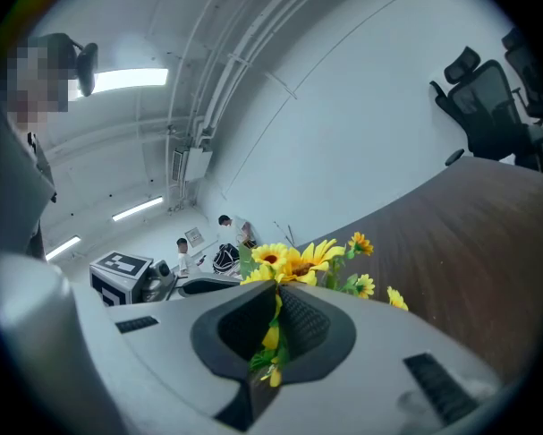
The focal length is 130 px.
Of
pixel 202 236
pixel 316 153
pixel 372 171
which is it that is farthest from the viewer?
pixel 202 236

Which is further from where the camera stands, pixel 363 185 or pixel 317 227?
pixel 317 227

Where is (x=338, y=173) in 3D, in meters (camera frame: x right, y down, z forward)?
(0.784, -0.517, 1.427)

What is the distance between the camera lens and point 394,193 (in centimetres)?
111.8

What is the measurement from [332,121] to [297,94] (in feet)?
1.83

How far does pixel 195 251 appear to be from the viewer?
380.5 cm

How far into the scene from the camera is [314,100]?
3.884 ft

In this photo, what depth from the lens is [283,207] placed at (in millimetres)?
2163

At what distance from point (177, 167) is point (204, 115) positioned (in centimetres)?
109.2

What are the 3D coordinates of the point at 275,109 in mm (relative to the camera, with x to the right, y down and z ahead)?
(48, -1431, 1496)

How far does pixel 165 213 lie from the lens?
3632 millimetres

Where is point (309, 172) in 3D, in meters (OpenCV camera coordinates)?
(0.494, -0.582, 1.642)

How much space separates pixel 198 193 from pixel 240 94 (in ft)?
10.25

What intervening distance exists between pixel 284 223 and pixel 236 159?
145.3 centimetres

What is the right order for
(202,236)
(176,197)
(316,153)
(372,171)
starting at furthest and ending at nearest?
(202,236) > (176,197) > (316,153) > (372,171)

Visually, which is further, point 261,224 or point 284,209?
point 261,224

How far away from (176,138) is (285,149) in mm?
1923

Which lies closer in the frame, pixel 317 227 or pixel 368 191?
pixel 368 191

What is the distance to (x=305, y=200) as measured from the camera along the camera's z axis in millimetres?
1867

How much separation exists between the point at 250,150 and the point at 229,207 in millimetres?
1517

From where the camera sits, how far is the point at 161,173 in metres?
2.56

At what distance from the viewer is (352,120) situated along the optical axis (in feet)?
3.49

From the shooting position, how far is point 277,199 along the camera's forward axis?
2156 mm
